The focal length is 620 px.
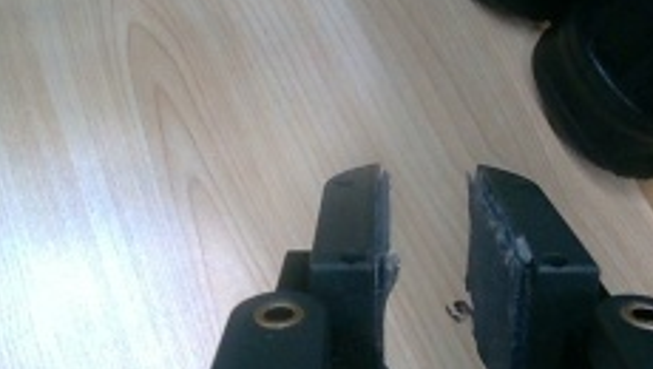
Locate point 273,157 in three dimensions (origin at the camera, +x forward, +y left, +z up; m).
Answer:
(0.278, 0.023, 0.012)

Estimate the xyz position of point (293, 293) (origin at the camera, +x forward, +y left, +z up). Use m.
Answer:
(0.077, 0.004, -0.014)

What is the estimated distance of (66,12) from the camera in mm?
310

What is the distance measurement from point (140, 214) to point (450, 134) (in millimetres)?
141

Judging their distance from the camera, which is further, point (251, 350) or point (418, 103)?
point (418, 103)

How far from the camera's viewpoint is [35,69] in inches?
11.79

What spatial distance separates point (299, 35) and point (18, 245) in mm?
156

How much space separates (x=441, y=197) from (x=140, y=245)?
13.1cm

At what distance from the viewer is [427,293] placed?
0.254m

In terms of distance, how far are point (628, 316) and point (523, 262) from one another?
0.014m

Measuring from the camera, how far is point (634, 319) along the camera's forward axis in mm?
69

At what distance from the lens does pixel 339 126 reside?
283 millimetres

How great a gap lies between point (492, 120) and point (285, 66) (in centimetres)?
10.0

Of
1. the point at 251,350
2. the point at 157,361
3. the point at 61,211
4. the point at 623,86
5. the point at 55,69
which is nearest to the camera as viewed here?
the point at 251,350

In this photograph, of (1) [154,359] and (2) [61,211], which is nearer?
(1) [154,359]

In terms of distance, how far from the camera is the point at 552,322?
7.6 centimetres

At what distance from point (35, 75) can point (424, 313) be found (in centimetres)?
21.0

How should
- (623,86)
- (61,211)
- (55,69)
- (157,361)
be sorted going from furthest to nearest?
(55,69) → (61,211) → (157,361) → (623,86)

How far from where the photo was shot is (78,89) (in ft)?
0.966

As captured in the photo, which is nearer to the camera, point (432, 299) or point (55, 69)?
point (432, 299)

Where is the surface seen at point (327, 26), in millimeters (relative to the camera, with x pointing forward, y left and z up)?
(302, -1, 77)

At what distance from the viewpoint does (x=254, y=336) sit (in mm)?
70

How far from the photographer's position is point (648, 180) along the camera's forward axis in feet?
0.876
